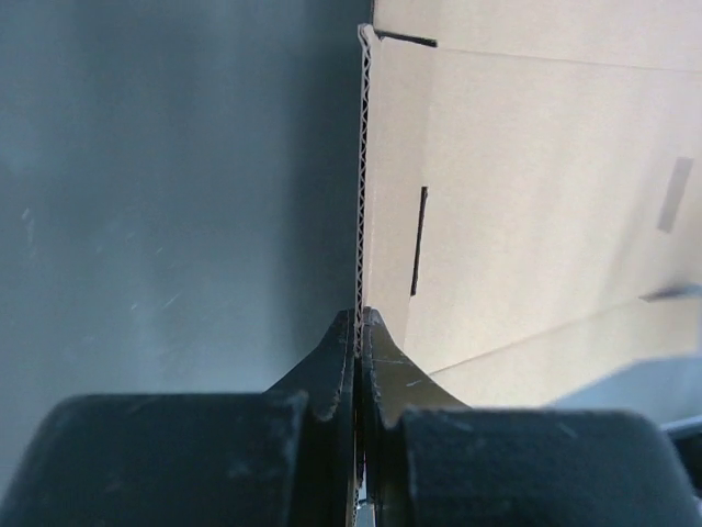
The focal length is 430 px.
The point at (336, 233) appears at a camera distance of 22.3 cm.
The point at (355, 388) appears at a camera distance of 8.7 cm.
The point at (61, 129) has a depth from the camera of 16.1 cm.
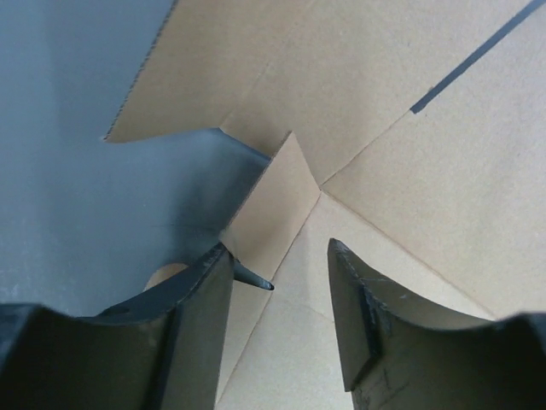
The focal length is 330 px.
The point at (236, 303) appears at a camera distance of 16.3 cm.
The point at (158, 347) appears at a camera distance of 6.1 cm.
The point at (189, 275) has a depth from the camera of 10.2 cm.
